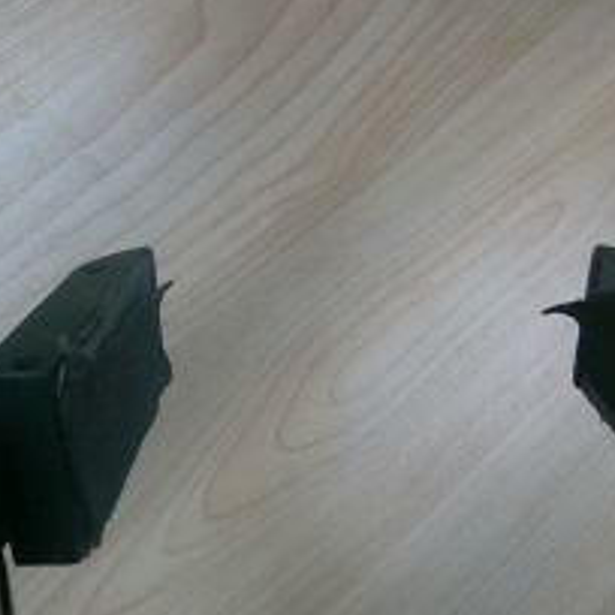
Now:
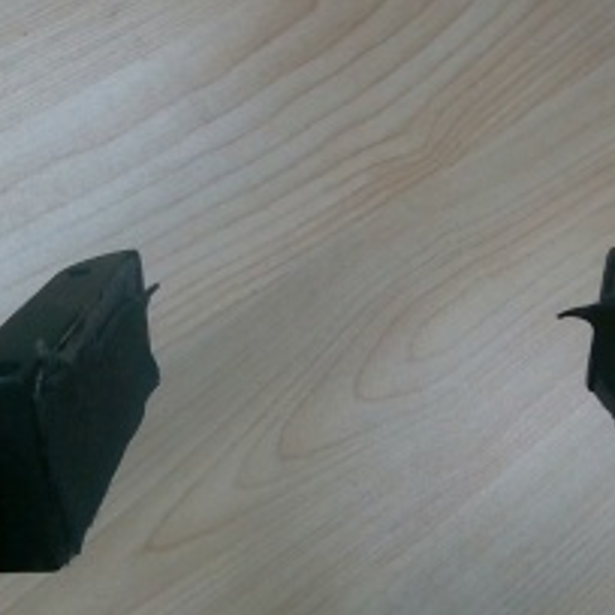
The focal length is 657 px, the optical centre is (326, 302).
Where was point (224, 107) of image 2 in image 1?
[116, 159]
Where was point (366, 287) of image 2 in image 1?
[281, 334]
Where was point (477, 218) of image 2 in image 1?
[393, 246]
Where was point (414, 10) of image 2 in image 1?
[310, 27]
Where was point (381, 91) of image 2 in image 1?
[281, 122]
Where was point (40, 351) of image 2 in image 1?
on the gripper
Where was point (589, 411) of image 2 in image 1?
[522, 433]
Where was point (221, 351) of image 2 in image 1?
hidden
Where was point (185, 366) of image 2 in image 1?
hidden
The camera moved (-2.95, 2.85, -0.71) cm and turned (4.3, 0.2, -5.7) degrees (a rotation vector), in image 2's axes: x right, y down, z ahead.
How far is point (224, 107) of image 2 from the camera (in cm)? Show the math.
Same point in image 1: (116, 159)
Lens distortion: small
With the camera's turn undone = (116, 159) rotated by (-4.3, -0.2, 5.7) degrees = (129, 190)
Disparity in x = 129 - 224 = -95 px
Pixels from centre = 129 - 326 = -197 px
Depth = (focal length × move right - pixels from centre × move ahead) / disparity = (657 × (-2.95) - (-197) × (-0.71)) / (-95) = (-1938.15 - 139.87) / (-95) = -2078.02 / (-95) = 21.9 cm
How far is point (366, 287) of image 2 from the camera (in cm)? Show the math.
Same point in image 1: (281, 334)
Lens distortion: small
With the camera's turn undone = (281, 334) rotated by (-4.3, -0.2, 5.7) degrees = (273, 379)
Disparity in x = 273 - 366 = -93 px
Pixels from centre = 273 - 326 = -53 px
Depth = (focal length × move right - pixels from centre × move ahead) / disparity = (657 × (-2.95) - (-53) × (-0.71)) / (-93) = (-1938.15 - 37.63) / (-93) = -1975.78 / (-93) = 21.2 cm
